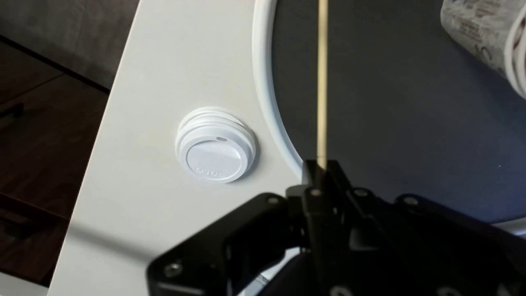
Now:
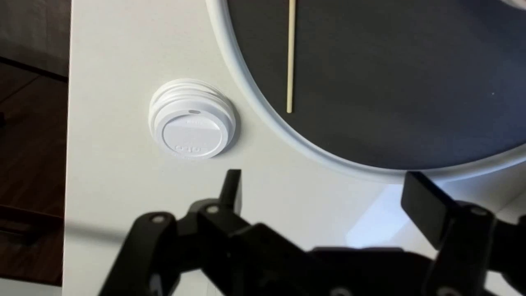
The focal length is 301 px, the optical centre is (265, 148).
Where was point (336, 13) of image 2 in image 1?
[367, 72]
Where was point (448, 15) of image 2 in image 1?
[468, 90]
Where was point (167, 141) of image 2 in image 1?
[189, 162]
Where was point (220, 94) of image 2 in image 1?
[247, 127]
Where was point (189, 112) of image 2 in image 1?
[216, 138]
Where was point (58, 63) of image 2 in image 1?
[83, 64]
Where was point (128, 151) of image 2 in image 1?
[148, 164]
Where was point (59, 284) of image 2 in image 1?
[46, 285]
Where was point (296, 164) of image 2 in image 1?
hidden
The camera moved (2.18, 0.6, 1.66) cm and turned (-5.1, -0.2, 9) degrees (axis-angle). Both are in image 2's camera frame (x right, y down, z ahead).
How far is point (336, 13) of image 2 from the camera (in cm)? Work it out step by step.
Match in image 1: (367, 72)
Lens distortion: small
Without the rotation = (367, 72) rotated by (5.1, 0.2, -9) degrees = (356, 27)
Parallax in x = 356 − 336 = 20 px
Pixels from centre = 356 − 265 = 91 px
Depth = (focal length × move right − pixels from centre × move ahead) ÷ parallax = (301 × 2.18 − 91 × 1.66) ÷ 20 = (656.18 − 151.06) ÷ 20 = 505.12 ÷ 20 = 25.3 cm
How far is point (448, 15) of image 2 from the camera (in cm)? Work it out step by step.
Match in image 1: (468, 90)
Lens distortion: small
Without the rotation = (468, 90) rotated by (5.1, 0.2, -9) degrees = (461, 29)
Parallax in y = 29 − 15 = 14 px
Pixels from centre = 29 − 148 = -119 px
Depth = (focal length × move down − pixels from centre × move ahead) ÷ parallax = (301 × 0.6 − (-119) × 1.66) ÷ 14 = (180.6 − (-197.54)) ÷ 14 = 378.14 ÷ 14 = 27.0 cm
